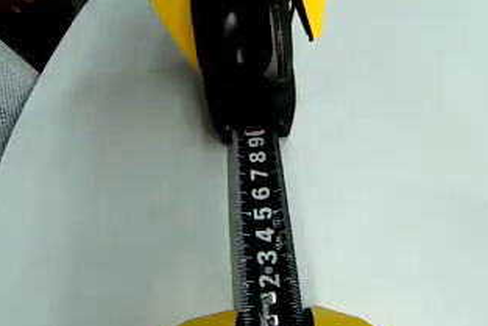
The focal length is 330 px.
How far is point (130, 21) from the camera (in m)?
0.26
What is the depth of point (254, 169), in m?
0.15
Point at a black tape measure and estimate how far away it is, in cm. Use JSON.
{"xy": [268, 300], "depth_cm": 11.7}
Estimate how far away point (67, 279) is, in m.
0.13
